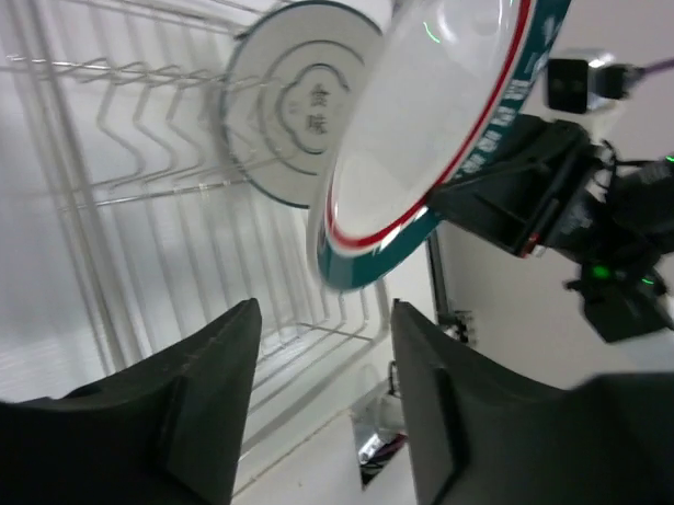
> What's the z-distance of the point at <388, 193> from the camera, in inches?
9.2 inches.
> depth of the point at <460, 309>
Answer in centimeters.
108.0 centimeters.
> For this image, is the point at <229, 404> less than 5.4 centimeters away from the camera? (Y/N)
N.
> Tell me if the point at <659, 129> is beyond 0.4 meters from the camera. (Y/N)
Y.
